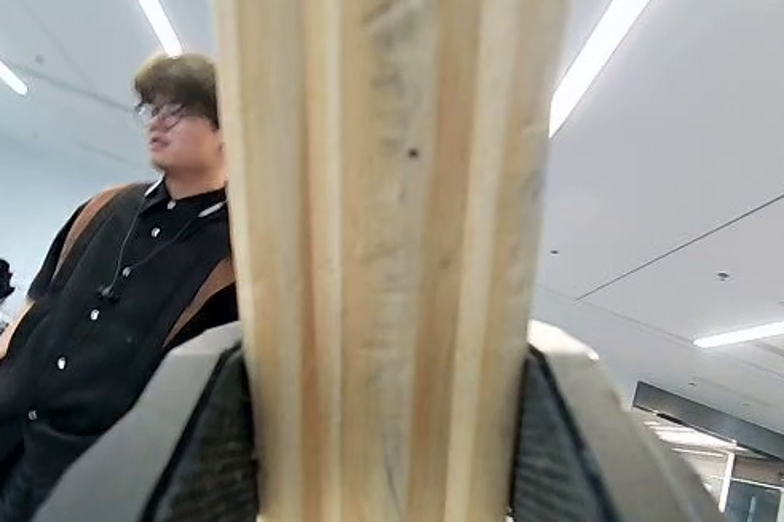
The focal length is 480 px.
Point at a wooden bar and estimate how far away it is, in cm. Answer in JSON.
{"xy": [390, 11], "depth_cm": 6.2}
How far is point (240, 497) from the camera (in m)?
0.07
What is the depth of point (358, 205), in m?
0.07
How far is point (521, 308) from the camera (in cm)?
7.1
